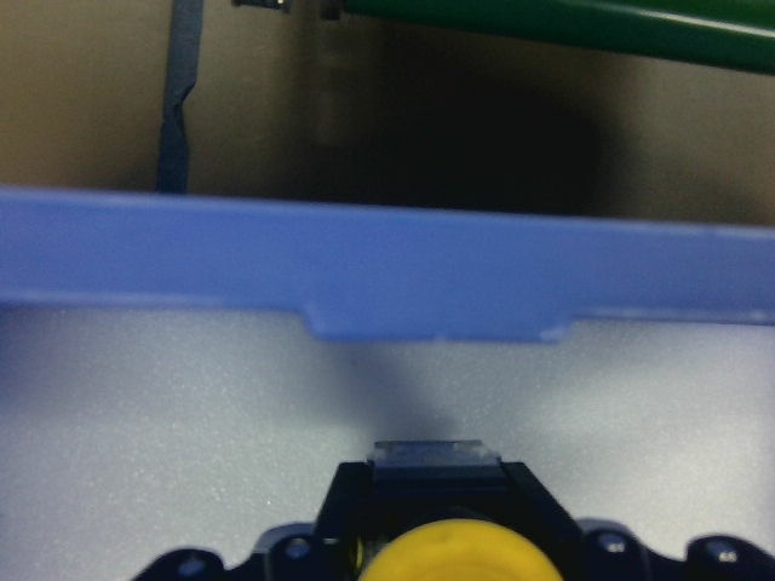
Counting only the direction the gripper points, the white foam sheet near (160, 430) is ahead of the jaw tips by 1.1 cm.
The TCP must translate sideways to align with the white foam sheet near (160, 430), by 8.1 cm left.
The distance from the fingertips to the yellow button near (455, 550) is 6.5 cm.
